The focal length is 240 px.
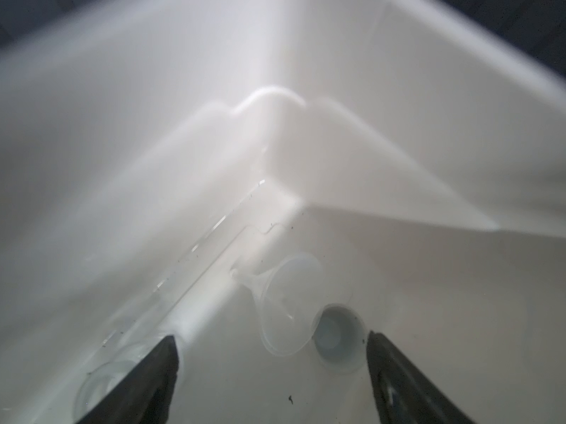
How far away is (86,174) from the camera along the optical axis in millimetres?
97

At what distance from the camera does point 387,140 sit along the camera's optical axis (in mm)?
141

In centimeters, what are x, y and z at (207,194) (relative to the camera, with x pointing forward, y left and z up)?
(18.7, 6.0, 1.3)

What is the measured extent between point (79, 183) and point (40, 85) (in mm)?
39

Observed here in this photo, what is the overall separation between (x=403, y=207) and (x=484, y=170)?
0.050m

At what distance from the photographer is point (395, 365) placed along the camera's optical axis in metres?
0.077

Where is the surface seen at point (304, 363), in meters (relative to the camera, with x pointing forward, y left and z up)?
(0.199, -0.017, -0.117)

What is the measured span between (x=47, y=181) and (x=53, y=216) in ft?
0.059

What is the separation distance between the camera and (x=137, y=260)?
165 millimetres

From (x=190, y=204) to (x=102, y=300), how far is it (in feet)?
0.279

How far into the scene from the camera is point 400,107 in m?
0.125

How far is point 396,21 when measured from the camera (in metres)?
0.103

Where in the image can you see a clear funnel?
(285, 308)

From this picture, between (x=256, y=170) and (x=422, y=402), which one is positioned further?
(x=256, y=170)

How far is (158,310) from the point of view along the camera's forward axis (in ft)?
0.638

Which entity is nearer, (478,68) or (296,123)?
(478,68)

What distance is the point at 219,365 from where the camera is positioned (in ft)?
0.620

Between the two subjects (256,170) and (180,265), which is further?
(256,170)
